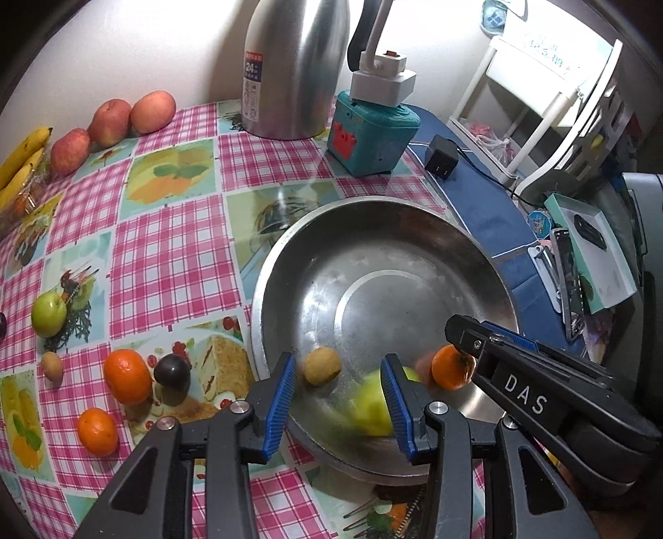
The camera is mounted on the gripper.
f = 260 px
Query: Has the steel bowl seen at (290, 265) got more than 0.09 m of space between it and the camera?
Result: yes
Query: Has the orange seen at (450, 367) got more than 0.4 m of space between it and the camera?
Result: no
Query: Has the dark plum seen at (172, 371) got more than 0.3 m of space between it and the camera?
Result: no
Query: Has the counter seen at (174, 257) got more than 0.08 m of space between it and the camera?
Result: yes
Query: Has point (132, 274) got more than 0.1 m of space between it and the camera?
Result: yes
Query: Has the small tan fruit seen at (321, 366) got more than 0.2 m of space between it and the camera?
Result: no
